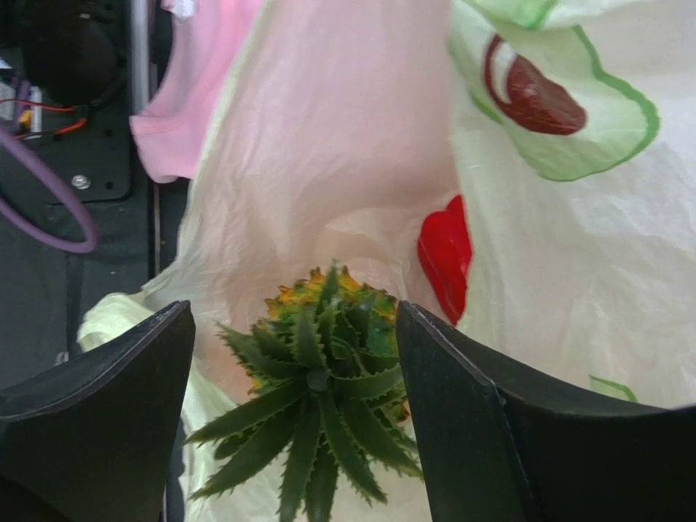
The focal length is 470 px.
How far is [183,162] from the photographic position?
13.01 inches

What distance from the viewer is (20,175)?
32.8 centimetres

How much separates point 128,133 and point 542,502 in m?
0.352

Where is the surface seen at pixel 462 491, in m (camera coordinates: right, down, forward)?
(0.022, 0.045, 0.095)

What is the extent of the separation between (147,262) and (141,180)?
0.062 metres

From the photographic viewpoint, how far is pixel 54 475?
0.067 meters

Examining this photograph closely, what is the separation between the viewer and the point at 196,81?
0.338 m

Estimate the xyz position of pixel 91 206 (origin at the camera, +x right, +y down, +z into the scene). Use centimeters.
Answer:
(-19.2, -4.0, 33.0)

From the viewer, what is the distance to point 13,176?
1.074ft

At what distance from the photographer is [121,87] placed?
13.18 inches

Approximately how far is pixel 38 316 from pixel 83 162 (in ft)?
0.389

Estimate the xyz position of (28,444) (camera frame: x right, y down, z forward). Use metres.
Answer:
(-0.045, 0.026, 0.061)

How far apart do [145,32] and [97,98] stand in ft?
0.225

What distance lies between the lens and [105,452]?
0.083 meters

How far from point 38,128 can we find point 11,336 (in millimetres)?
158

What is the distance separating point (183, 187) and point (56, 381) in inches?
10.96

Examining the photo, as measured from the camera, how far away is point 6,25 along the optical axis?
0.739ft

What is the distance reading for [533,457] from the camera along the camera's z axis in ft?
0.219
